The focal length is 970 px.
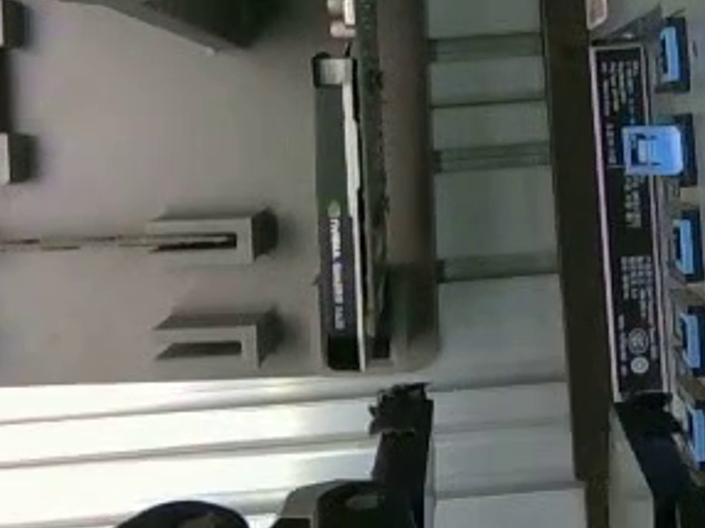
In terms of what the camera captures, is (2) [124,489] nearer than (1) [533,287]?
No

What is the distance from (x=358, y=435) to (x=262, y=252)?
77 mm

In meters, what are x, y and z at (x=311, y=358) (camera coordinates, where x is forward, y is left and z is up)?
(0.357, 0.013, -0.033)

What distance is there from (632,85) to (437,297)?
4.05 inches

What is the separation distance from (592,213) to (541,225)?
23mm

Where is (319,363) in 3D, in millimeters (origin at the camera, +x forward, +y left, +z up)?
(357, 11, -35)

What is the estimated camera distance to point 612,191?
12.88 inches

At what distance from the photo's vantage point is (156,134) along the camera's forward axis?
35.1 cm

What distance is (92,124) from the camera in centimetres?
35.3

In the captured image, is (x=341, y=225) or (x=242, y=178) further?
(x=242, y=178)

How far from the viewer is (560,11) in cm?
32.0

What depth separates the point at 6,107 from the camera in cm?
35.4

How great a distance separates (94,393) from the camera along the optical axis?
14.72 inches

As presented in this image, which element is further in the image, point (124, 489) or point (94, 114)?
point (124, 489)

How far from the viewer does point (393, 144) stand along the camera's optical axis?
344 millimetres

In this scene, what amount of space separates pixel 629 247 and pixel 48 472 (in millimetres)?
226

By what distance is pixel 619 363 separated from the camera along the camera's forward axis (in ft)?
1.101

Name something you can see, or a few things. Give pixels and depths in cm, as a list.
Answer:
- gpu (348, 191): 27.3 cm
